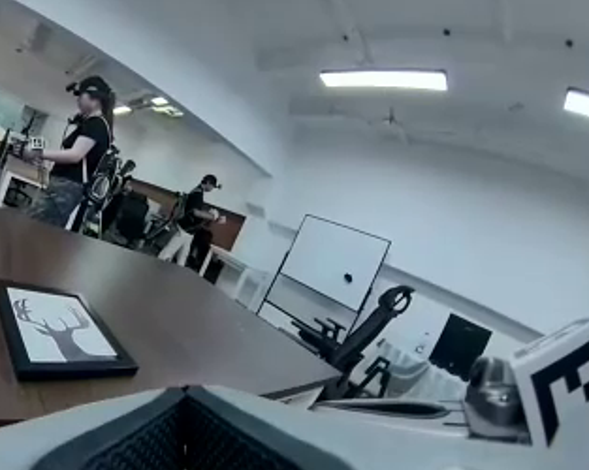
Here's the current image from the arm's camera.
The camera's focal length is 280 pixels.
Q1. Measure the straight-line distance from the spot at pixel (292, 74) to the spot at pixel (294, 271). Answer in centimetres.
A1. My estimate is 253.6 centimetres.

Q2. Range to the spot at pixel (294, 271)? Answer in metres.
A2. Somewhere near 3.810 metres.

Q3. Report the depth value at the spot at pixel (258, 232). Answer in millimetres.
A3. The depth is 4299 millimetres.

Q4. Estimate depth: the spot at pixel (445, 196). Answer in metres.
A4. I'd say 3.458 metres.

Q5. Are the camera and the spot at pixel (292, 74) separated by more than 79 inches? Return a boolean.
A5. true

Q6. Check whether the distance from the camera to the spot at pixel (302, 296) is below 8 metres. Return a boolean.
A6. true

